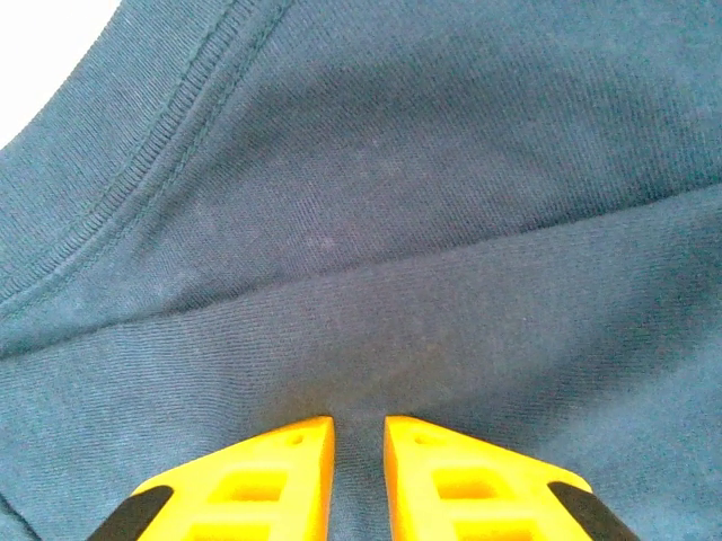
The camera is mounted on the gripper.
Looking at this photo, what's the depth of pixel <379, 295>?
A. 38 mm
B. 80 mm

B

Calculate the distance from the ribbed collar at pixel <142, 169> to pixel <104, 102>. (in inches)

0.6 in.

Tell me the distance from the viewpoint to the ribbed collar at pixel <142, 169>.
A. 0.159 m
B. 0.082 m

B

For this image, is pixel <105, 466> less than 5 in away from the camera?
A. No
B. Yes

B

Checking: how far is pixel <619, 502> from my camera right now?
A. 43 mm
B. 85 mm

B

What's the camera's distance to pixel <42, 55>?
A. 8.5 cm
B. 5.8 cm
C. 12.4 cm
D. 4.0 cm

A

